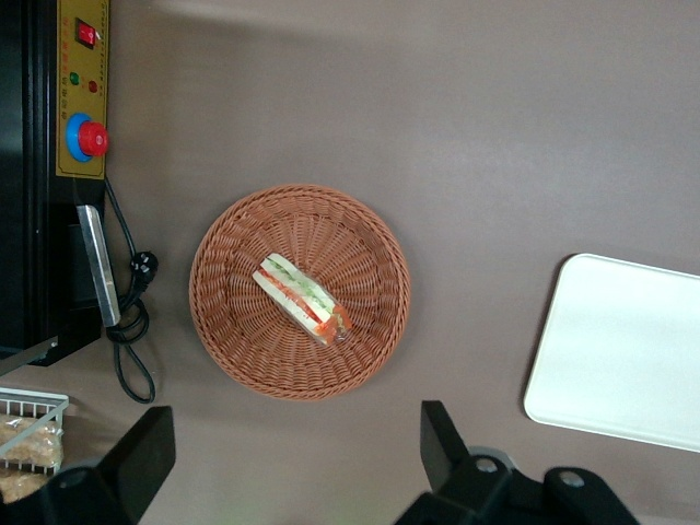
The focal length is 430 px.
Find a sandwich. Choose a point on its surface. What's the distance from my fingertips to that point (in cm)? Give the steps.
Where the fingertips would meet: at (321, 404), depth ~ 16.3 cm
Sandwich: at (301, 299), depth ~ 52.0 cm
Ahead = object depth - fingertip depth = 52.0 - 16.3 = 35.7 cm
Right of the fingertips ~ -5.1 cm
Down from the fingertips ~ -1.4 cm
Total distance = sqrt(ahead**2 + right**2 + down**2) = sqrt(35.7**2 + (-5.1)**2 + (-1.4)**2) = 36.1 cm
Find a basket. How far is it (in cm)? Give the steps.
Position in the image: (231, 350)
Edge pixels: (189, 292), (410, 292)
Size in the image = 410 - 189 = 221 px
Actual size ~ 29.5 cm
Depth = focal length * actual size / size in the image = 430 * 29.5 / 221 = 57.4 cm
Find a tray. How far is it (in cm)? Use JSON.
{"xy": [623, 350], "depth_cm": 62.9}
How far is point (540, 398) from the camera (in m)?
0.64
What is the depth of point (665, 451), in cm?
65.7
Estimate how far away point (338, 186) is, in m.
0.60
